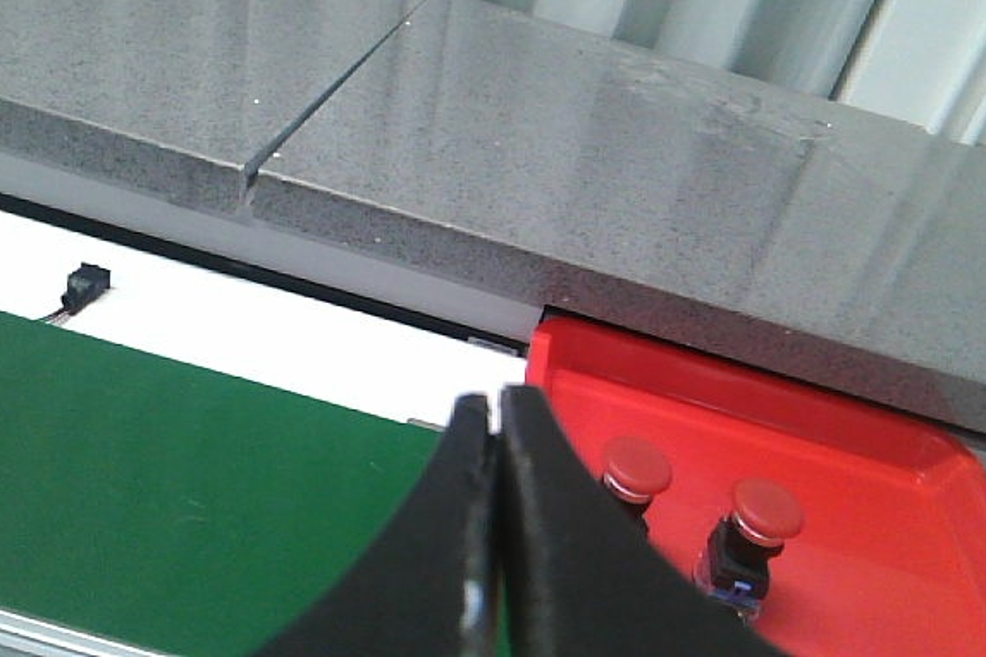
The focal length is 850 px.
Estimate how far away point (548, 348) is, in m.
0.586
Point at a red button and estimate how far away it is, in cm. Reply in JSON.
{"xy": [766, 509], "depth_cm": 42.9}
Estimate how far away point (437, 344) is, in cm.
61.1
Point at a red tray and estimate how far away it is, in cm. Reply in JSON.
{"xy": [907, 563], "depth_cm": 52.6}
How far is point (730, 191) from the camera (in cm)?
74.7
